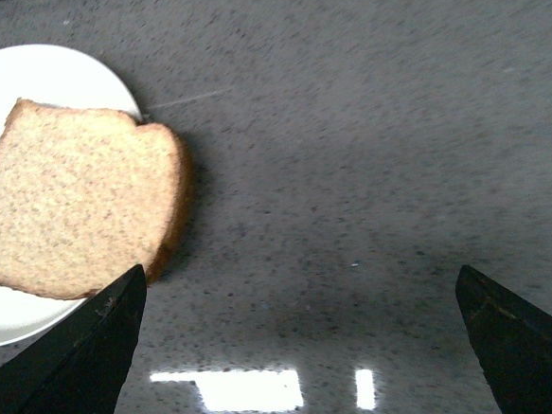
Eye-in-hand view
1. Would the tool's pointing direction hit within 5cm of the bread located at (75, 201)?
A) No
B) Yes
A
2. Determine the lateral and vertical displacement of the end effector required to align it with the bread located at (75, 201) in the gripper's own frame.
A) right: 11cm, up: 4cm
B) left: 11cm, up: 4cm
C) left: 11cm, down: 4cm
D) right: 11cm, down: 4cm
C
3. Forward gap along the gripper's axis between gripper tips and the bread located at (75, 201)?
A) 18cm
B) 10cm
B
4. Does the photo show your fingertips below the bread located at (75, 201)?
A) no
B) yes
B
